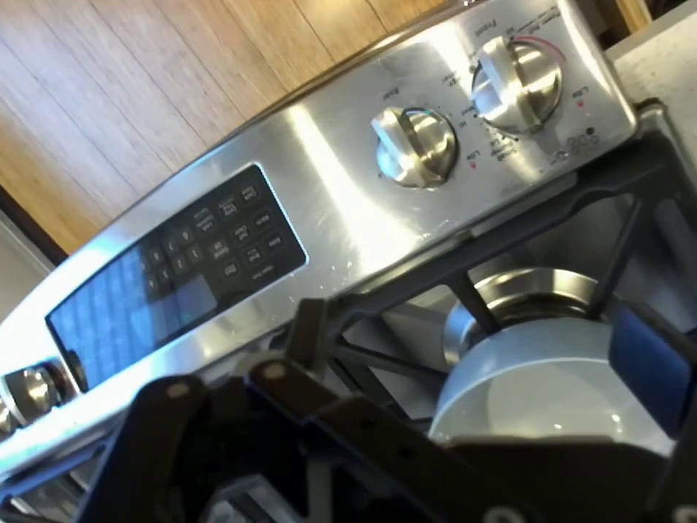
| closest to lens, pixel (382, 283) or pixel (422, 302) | Pixel (382, 283). |
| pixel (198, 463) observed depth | 10.4 cm. |
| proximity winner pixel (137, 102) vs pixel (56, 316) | Pixel (56, 316). |
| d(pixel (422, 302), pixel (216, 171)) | 19.9 cm. |
